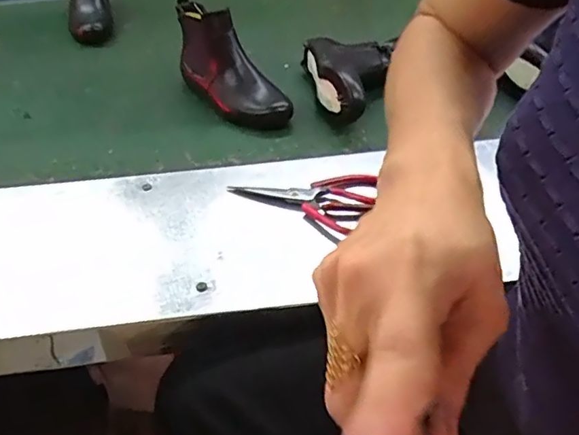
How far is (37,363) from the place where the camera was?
523 millimetres

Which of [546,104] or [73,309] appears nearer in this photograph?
[546,104]

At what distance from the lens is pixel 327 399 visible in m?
0.198

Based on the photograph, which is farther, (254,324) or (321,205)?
(321,205)

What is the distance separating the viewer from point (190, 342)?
1.679ft

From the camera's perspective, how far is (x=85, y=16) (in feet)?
3.264

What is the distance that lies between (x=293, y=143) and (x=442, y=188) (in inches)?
21.17

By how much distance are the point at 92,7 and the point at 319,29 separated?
0.476 m

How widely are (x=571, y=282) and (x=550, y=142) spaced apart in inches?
2.29

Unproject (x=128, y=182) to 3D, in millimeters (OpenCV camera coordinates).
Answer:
(-201, -44, 666)

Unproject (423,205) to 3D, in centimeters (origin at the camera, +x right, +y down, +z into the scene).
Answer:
(5.6, -0.5, 22.2)

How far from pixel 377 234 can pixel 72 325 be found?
23.32 inches

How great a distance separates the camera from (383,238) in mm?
206

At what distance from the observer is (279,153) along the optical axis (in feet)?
2.396

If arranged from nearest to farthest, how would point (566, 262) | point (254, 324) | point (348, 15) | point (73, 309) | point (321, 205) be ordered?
1. point (566, 262)
2. point (254, 324)
3. point (321, 205)
4. point (73, 309)
5. point (348, 15)

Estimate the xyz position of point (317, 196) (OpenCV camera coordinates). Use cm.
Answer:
(3.3, -2.5, 62.8)

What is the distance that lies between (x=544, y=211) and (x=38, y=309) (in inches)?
25.04

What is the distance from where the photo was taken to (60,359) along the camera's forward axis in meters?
0.517

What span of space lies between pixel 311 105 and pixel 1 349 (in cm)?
59.5

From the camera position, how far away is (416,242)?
19.3 cm

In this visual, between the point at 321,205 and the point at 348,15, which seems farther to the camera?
the point at 348,15

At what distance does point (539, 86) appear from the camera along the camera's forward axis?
232 millimetres

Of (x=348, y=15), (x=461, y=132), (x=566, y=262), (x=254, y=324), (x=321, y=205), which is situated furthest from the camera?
(x=348, y=15)
